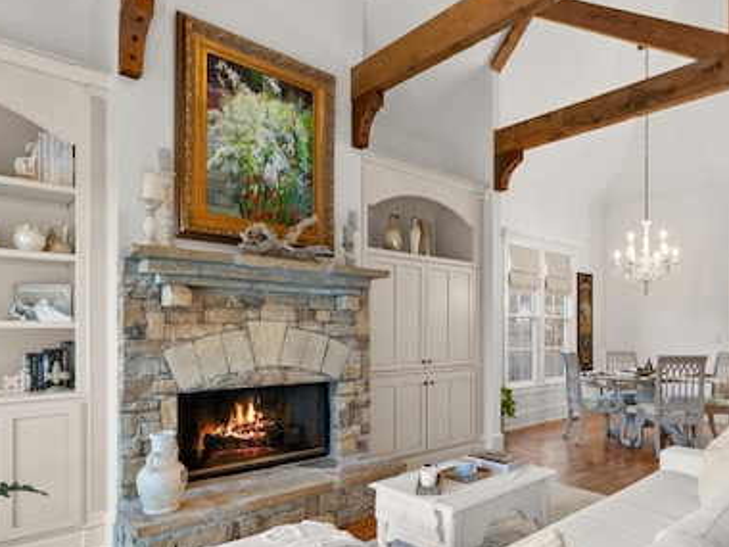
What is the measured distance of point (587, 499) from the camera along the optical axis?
141 inches

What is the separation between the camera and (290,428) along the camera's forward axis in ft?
13.0

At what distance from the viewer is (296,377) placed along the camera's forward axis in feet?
12.3

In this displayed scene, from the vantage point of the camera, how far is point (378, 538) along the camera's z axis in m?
2.72

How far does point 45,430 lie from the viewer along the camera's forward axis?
10.3ft

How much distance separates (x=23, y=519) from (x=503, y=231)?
17.0 ft

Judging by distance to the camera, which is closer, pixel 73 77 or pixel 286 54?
pixel 73 77

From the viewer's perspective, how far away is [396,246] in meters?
4.87

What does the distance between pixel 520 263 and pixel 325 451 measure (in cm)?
373

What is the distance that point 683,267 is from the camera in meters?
6.83

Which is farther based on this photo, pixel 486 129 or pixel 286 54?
pixel 486 129

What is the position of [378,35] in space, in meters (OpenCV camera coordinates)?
(0.17, -2.06, 4.85)

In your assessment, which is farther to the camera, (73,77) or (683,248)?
(683,248)

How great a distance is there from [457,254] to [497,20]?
2560mm

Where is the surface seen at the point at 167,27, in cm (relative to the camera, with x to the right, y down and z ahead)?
(-113, -145, 350)

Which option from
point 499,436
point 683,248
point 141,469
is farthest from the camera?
point 683,248

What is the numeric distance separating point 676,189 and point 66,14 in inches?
274

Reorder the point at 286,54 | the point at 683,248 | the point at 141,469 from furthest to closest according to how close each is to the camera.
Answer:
the point at 683,248, the point at 286,54, the point at 141,469

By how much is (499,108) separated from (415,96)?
922 millimetres

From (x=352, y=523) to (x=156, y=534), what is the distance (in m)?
1.21

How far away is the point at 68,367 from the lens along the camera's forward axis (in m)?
3.43

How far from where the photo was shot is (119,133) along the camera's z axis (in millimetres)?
3302

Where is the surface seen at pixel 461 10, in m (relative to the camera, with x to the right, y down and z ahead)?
(0.64, -1.65, 3.46)
